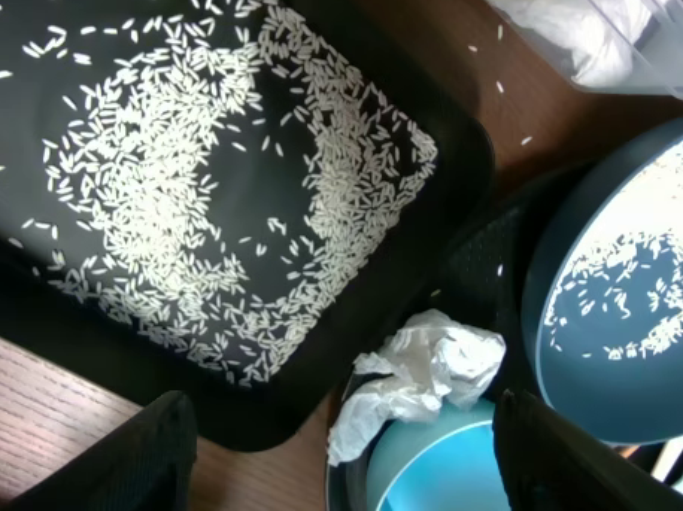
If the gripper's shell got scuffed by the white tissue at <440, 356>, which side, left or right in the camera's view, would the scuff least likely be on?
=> Left
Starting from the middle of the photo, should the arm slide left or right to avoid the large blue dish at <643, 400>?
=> Left
